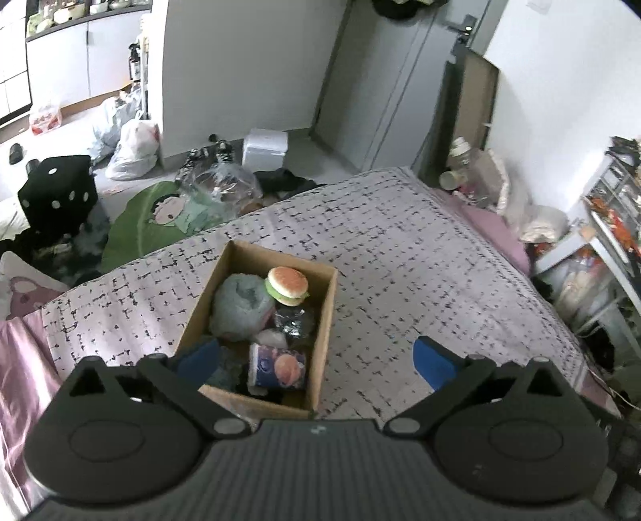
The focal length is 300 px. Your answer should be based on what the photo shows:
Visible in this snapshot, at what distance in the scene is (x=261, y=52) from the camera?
1081 mm

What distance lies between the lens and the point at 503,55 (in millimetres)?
728

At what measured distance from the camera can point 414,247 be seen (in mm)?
582

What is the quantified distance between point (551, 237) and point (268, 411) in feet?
2.795

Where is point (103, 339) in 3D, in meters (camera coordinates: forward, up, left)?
(0.324, -0.099, 0.294)

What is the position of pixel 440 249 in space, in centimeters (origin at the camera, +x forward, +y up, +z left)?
(59.7, 4.0, -26.2)

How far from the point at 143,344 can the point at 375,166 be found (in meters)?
1.378

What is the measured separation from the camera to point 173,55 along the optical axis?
0.848 meters

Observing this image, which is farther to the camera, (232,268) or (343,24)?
(343,24)

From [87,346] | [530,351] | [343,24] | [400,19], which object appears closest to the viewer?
[87,346]

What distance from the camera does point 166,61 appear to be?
85.0 cm

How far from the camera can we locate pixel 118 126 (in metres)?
1.050

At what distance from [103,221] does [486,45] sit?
1643mm

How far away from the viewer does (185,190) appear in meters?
1.068

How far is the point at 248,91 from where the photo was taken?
121.8cm

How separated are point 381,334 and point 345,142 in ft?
4.404

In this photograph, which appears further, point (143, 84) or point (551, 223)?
point (143, 84)
